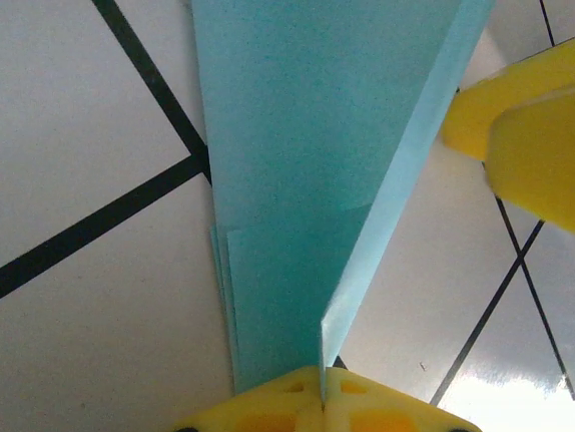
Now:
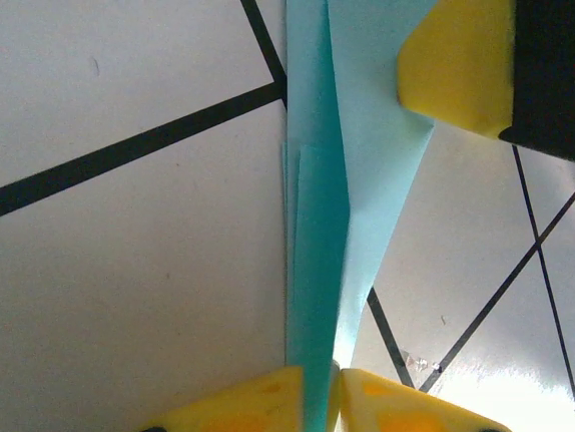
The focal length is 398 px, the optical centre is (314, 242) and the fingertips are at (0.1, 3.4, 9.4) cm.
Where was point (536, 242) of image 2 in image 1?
[518, 256]
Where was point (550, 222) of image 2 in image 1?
[530, 233]
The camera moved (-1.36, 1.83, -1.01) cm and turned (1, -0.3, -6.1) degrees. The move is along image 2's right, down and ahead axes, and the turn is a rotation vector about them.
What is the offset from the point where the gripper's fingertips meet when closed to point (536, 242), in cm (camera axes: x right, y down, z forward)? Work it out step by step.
In image 1: (518, 256)
Lens distortion: small
With the camera's turn undone = (518, 256) rotated by (-1, 0.3, 6.1) degrees = (518, 285)
Disparity in y = 285 - 242 = 43 px
Pixels from centre = 285 - 242 = 43 px
Depth = (focal length * move down - pixels from centre * move ahead) / disparity = (398 * 1.83 - 43 * (-1.01)) / 43 = (728.34 - (-43.43)) / 43 = 771.77 / 43 = 17.9 cm
Right of the camera = (x - centre x) * depth / focal length = (536 - 314) * 17.9 / 398 = 10.0 cm
Down from the camera = (y - centre y) * depth / focal length = (242 - 242) * 17.9 / 398 = 0.0 cm
Offset = (right, down, depth) - fingertips = (10.0, 0.0, 17.9) - (0.1, 3.4, 9.4) = (9.9, -3.4, 8.5) cm
Would closing now pinch that exact spot? no
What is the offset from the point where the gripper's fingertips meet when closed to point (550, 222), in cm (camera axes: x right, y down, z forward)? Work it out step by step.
In image 1: (530, 233)
Lens distortion: small
With the camera's turn undone = (530, 233) rotated by (-1, 0.3, 6.1) degrees = (532, 263)
Disparity in y = 263 - 222 = 41 px
Pixels from centre = 263 - 242 = 21 px
Depth = (focal length * move down - pixels from centre * move ahead) / disparity = (398 * 1.83 - 21 * (-1.01)) / 41 = (728.34 - (-21.21)) / 41 = 749.55 / 41 = 18.3 cm
Right of the camera ~ 11.0 cm
Down from the camera ~ -1.0 cm
Offset = (right, down, depth) - fingertips = (11.0, -1.0, 18.3) - (0.1, 3.4, 9.4) = (10.9, -4.4, 8.9) cm
Would closing now pinch that exact spot? no
